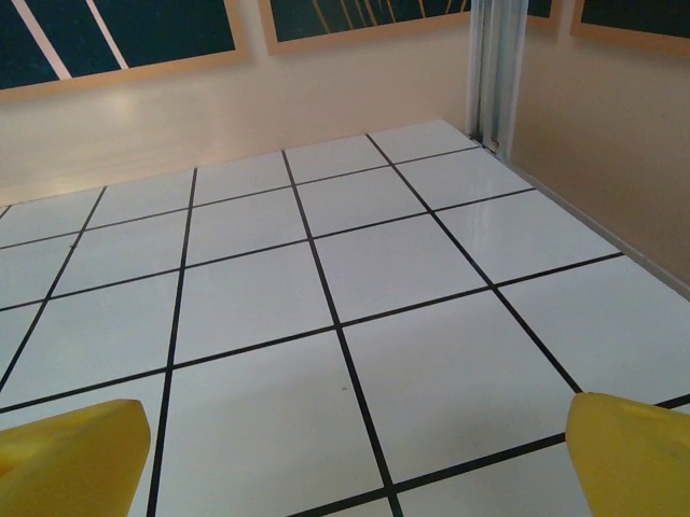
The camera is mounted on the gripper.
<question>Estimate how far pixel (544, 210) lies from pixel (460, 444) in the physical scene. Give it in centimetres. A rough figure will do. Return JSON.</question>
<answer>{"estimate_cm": 22}</answer>
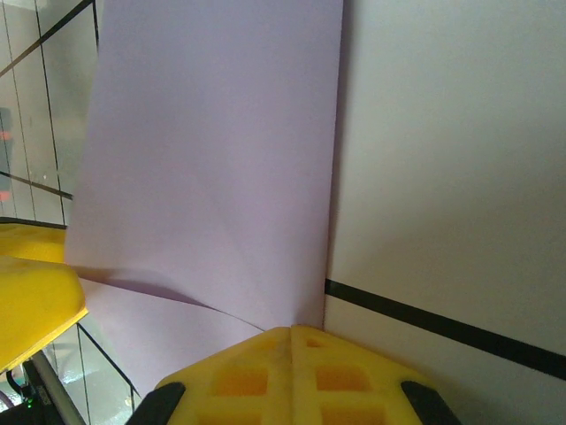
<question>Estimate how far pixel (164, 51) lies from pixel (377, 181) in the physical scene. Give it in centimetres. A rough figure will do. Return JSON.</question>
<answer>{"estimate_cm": 9}</answer>
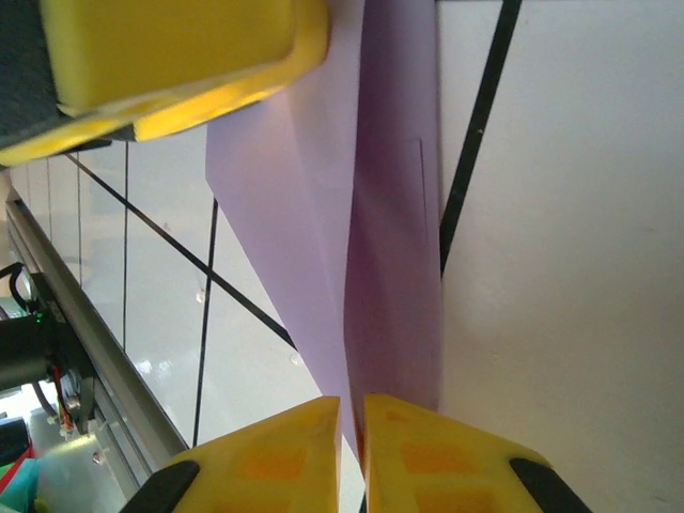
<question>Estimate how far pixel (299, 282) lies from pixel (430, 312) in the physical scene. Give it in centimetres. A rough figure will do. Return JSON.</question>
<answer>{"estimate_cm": 5}</answer>
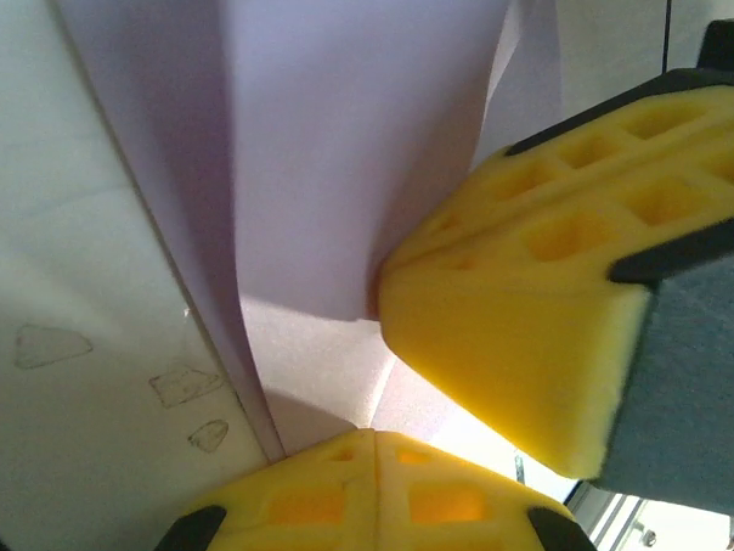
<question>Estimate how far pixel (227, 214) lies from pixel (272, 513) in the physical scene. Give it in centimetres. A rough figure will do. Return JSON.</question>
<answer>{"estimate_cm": 4}</answer>
